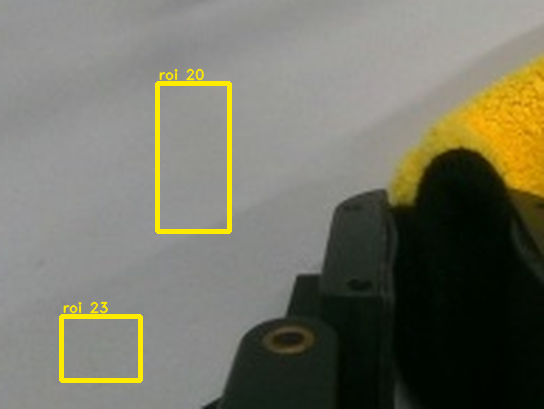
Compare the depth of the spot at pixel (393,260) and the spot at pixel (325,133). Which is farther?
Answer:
spot at pixel (325,133)
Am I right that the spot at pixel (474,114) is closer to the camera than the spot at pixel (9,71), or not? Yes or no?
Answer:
yes
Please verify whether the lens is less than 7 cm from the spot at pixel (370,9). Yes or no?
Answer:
no
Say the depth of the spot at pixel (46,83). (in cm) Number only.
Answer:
13.1
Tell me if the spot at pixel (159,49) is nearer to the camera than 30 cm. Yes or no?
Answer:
yes
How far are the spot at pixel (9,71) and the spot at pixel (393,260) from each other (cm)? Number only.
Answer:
9.0
